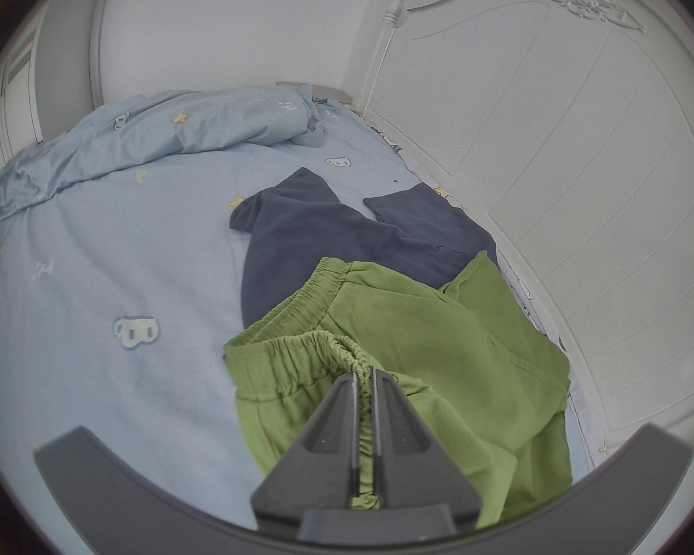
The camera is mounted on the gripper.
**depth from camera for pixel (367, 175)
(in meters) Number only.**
0.379

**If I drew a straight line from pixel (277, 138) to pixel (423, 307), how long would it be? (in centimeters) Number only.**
40.6

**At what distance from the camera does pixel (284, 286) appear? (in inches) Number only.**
7.5

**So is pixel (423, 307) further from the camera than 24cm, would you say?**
No.

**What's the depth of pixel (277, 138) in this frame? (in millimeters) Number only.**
347

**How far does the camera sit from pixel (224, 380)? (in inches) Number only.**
5.7

